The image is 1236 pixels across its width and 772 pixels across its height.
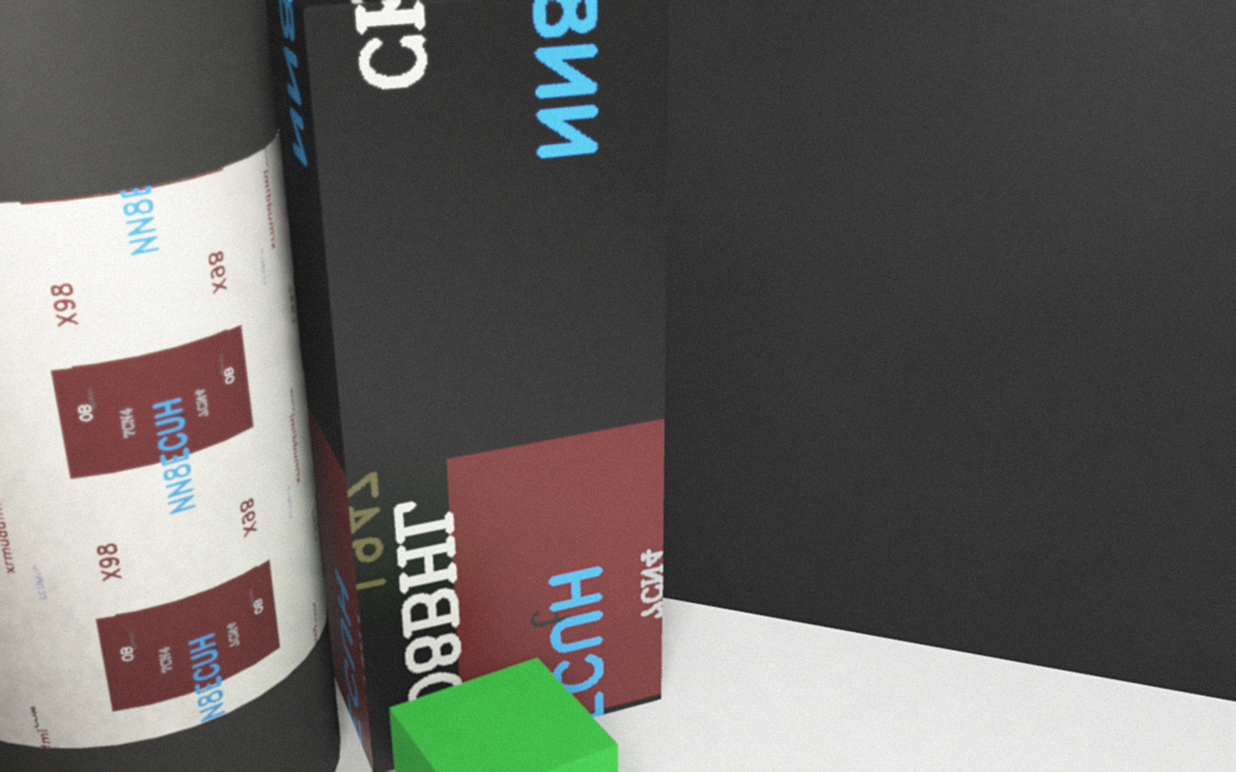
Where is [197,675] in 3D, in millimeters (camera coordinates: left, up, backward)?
(87, -60, -289)

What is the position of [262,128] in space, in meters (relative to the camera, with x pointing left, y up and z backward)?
(0.070, 0.050, -0.273)

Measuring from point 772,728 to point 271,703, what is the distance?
4.97 inches

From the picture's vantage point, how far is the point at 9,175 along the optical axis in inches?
9.40

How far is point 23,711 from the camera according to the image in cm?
28.3

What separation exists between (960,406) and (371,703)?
39.0cm

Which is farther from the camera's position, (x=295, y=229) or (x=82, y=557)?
(x=295, y=229)

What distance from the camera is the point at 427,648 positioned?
33.0 cm

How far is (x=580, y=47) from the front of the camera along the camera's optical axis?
0.290m

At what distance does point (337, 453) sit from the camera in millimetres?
311

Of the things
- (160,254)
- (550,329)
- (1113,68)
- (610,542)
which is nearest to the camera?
(160,254)

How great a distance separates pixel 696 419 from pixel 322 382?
39.5 centimetres

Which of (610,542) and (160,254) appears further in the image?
(610,542)

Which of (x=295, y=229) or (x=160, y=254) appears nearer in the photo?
(x=160, y=254)

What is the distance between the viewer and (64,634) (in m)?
0.275

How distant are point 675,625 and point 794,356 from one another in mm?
288

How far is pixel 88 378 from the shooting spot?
0.840 feet

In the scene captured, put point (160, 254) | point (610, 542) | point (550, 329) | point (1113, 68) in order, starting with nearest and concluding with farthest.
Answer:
point (160, 254), point (550, 329), point (610, 542), point (1113, 68)

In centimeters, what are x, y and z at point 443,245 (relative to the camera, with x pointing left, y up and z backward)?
(3.7, 3.0, -29.4)

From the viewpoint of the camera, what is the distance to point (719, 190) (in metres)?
0.645

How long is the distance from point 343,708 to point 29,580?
11.2 centimetres

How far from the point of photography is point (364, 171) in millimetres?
281

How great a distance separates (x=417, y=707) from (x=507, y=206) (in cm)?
11.0
